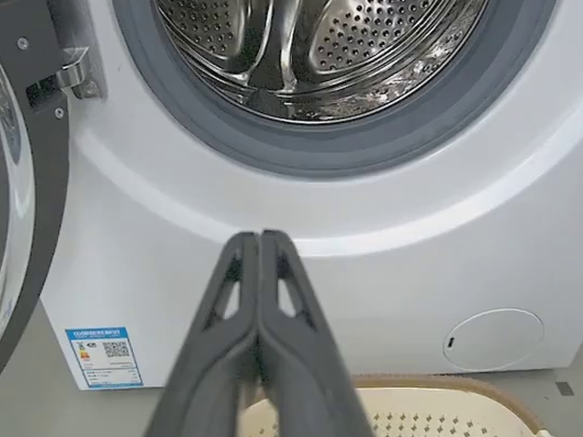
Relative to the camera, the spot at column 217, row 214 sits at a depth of 20.1 in.
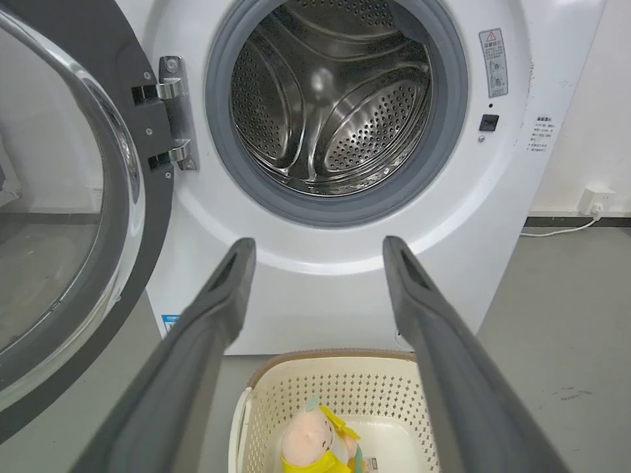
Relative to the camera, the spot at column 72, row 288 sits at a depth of 12.5 in.
